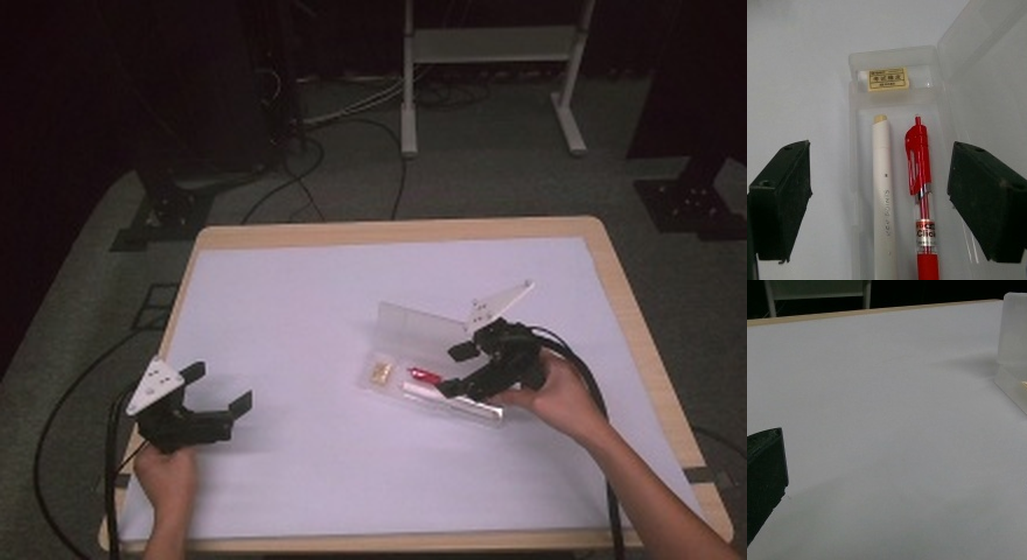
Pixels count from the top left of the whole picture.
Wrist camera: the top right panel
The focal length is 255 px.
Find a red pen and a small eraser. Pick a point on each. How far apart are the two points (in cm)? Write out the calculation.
Red pen: pixel (920, 193), depth ≈ 16.3 cm
Small eraser: pixel (888, 78), depth ≈ 20.5 cm
Difference across the image ≈ 8.5 cm
Depth difference = 20.5 − 16.3 = 4.2 cm
Straight-line distance = √(difference across the image² + depth difference²) = √(8.5² + 4.2²) = 9.5 cm
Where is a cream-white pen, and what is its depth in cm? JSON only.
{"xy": [885, 188], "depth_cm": 16.8}
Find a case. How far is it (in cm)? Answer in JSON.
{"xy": [861, 145], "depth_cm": 19.4}
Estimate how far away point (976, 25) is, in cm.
16.5
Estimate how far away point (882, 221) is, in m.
0.16
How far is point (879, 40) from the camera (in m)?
0.24
